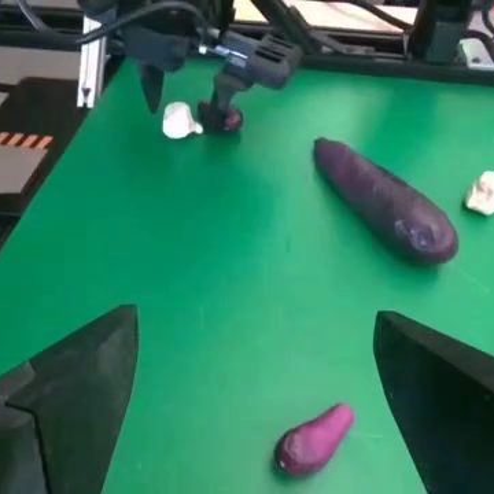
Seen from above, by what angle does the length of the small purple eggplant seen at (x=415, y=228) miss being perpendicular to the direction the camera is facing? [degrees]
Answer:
58
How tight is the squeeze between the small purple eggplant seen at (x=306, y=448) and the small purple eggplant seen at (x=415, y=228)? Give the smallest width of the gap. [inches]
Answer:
4.9
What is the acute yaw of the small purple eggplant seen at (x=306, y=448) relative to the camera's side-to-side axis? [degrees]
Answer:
31
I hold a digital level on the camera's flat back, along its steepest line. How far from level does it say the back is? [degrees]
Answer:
39
